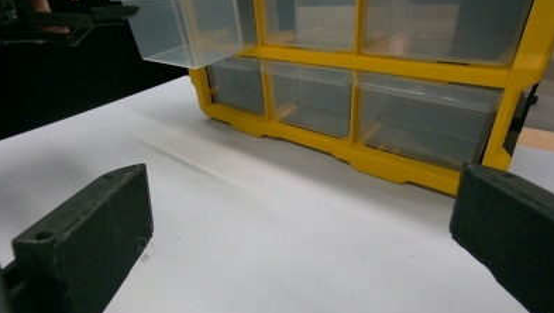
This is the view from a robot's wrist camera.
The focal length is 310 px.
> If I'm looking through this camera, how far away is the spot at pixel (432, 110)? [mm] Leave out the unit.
268
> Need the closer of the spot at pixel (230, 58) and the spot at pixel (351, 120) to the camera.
spot at pixel (351, 120)
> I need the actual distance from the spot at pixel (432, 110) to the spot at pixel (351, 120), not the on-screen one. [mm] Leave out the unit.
77
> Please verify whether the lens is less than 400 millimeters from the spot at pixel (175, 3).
yes
